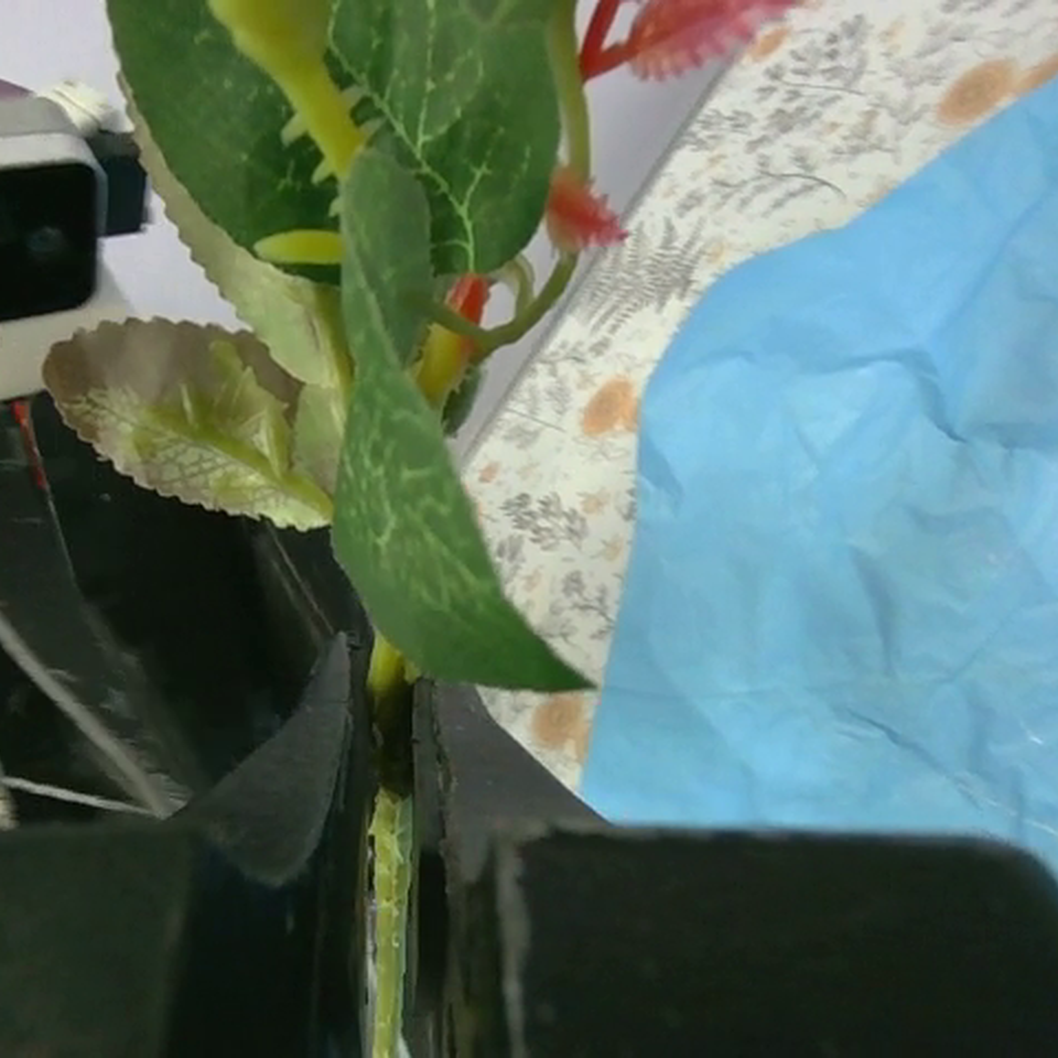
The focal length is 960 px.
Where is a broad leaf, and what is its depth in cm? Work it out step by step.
Pixel: (173, 391)
Edges: (173, 497), (214, 330)
Size in the image = √((214 - 173)² + (497 - 330)²) = 172 px
Physical size ≈ 2.4 cm
Depth = focal length · physical size / size in the image = 960 · 2.4 / 172 = 13.4 cm
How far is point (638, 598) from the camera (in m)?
0.514
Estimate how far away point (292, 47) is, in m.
0.089
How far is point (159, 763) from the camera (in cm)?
16.6
